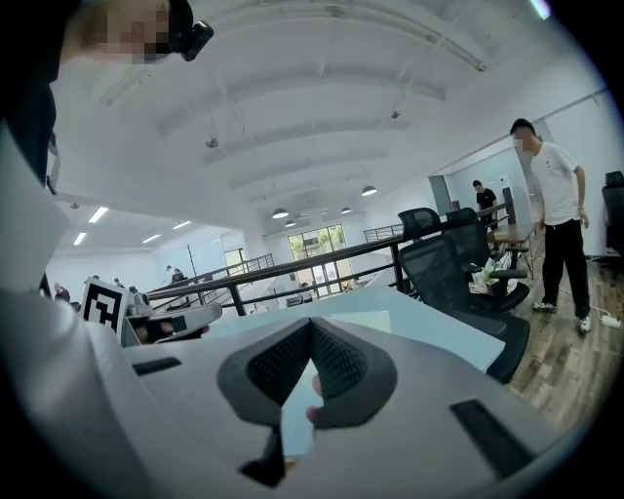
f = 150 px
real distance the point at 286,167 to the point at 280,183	91 centimetres
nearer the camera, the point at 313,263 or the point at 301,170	the point at 313,263
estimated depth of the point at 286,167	445 centimetres
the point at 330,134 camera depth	332 centimetres
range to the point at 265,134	289 centimetres
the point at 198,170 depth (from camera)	294 centimetres
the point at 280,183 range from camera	526 centimetres
